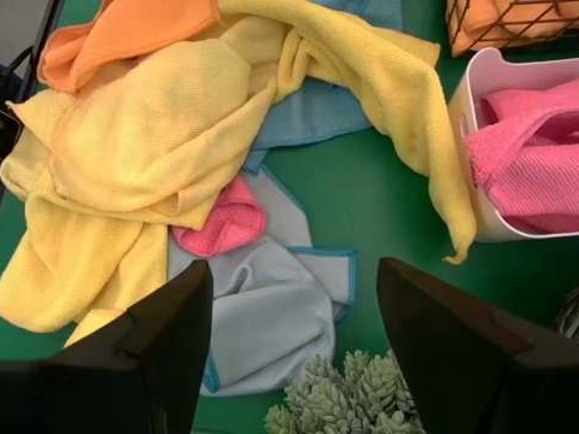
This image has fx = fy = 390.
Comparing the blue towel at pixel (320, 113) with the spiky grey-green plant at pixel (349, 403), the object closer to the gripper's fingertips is the spiky grey-green plant.
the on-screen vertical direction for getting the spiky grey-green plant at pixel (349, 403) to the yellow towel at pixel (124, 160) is up
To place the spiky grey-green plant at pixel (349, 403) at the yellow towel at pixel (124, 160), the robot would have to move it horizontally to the left in the image.
